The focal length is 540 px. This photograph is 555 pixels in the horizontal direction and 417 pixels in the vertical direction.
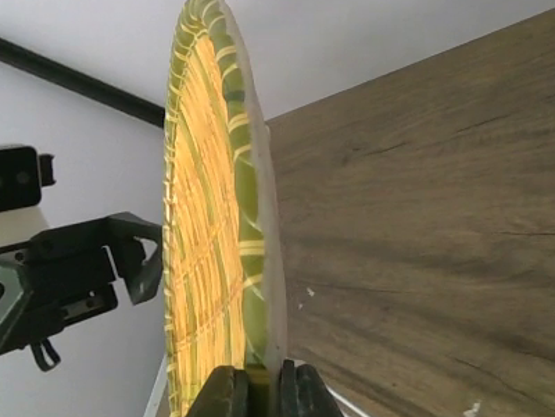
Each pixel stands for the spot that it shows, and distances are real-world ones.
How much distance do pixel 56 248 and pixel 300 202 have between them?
33.5cm

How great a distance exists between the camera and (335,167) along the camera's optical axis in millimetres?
595

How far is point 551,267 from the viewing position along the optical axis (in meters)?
0.325

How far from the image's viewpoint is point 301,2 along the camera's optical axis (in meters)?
0.487

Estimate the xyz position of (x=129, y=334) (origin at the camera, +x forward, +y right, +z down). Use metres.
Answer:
(0.905, -0.250, 0.212)

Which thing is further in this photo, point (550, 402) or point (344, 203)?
point (344, 203)

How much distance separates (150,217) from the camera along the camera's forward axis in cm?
92.1

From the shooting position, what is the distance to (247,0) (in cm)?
51.0

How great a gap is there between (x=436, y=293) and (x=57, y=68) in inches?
27.60

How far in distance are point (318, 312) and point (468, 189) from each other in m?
0.193

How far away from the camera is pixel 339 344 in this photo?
1.574 ft

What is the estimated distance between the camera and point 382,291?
455 mm

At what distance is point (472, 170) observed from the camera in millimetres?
410

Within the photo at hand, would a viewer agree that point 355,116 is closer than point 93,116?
Yes

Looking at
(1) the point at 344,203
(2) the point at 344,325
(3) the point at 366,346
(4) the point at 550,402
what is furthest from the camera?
(1) the point at 344,203

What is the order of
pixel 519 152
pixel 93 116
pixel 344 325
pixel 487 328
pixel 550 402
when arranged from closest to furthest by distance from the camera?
pixel 550 402 → pixel 487 328 → pixel 519 152 → pixel 344 325 → pixel 93 116

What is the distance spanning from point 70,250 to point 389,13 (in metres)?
0.323

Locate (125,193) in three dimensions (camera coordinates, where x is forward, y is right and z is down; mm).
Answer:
(906, -258, -25)

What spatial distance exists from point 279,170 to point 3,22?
1.469 feet

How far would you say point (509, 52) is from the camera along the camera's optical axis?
1.372ft

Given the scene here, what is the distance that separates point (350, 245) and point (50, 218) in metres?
0.547

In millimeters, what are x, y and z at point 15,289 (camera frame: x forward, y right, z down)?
(270, -133, 41)

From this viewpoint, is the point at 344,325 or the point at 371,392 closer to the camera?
the point at 371,392
